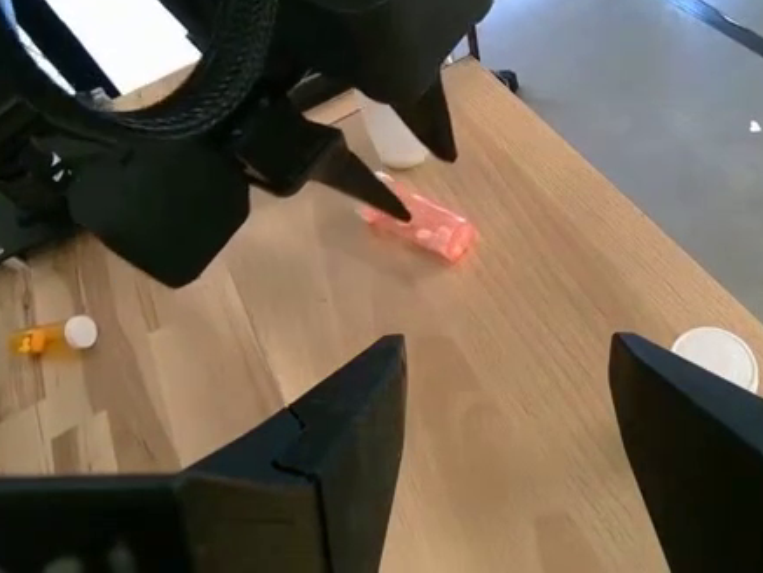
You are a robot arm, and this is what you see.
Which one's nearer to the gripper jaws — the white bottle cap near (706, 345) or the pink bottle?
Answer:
The white bottle cap
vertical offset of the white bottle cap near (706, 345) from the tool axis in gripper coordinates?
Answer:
3.4 cm down
